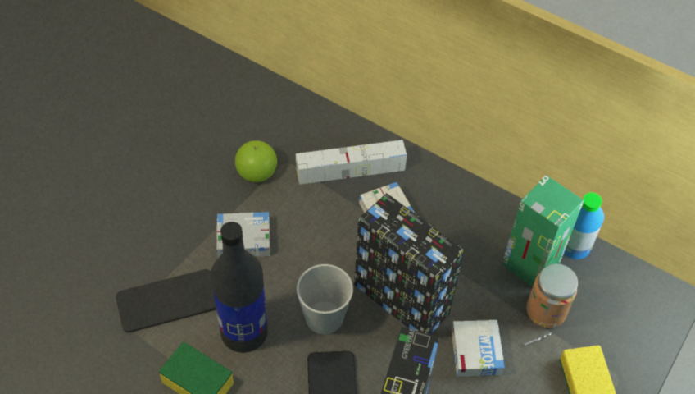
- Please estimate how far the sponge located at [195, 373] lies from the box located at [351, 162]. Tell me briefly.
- roughly 0.47 m
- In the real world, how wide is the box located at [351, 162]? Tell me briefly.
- Probably around 0.05 m.
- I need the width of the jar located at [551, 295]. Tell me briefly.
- Looks like 0.06 m.
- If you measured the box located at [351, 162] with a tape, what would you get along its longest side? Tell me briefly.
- It's about 0.19 m long.
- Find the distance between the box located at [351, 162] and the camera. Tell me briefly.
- It's about 1.77 m away.
